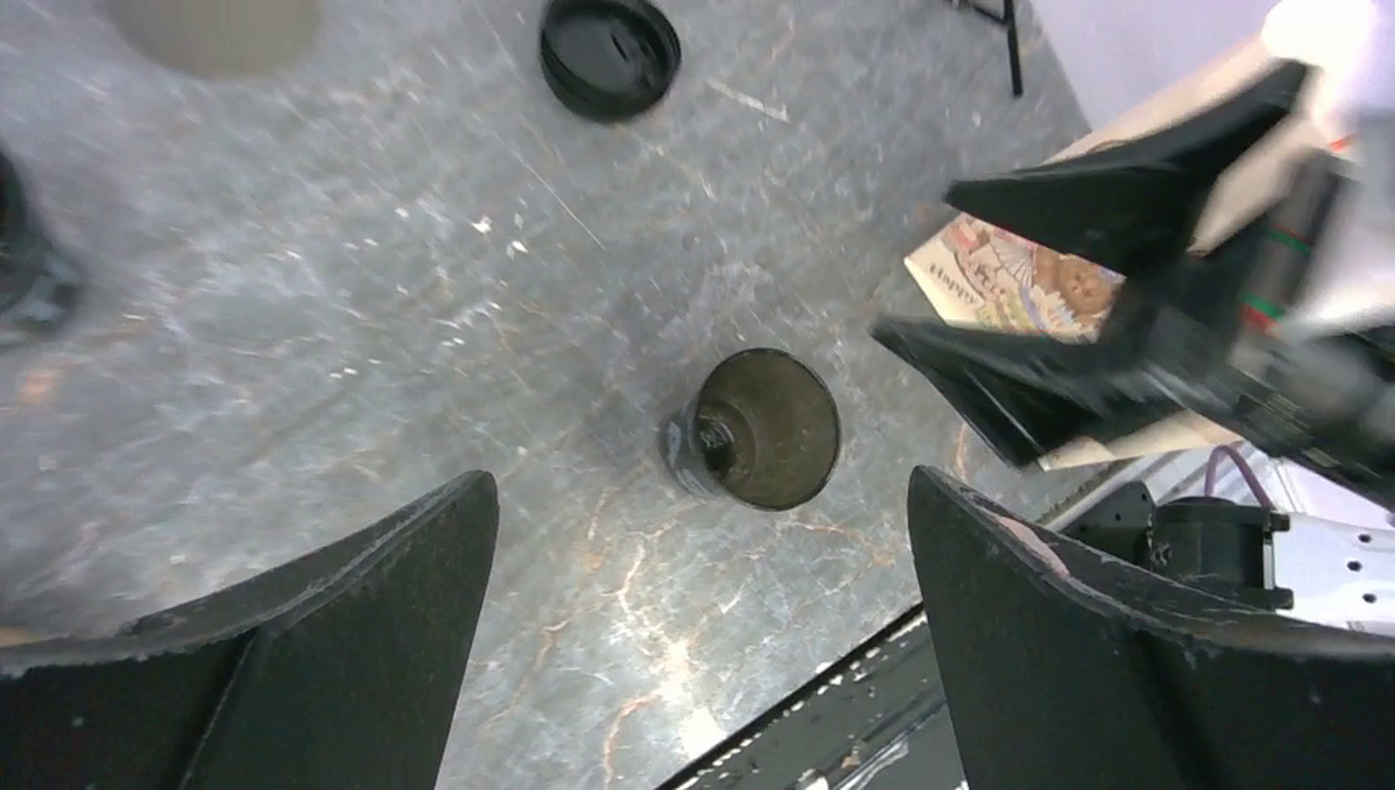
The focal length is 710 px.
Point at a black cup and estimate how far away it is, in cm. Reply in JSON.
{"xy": [752, 436], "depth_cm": 46.7}
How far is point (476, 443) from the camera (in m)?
0.411
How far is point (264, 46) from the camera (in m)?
0.392
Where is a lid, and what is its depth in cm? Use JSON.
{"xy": [612, 53], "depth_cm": 47.1}
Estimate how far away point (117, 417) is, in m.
0.347
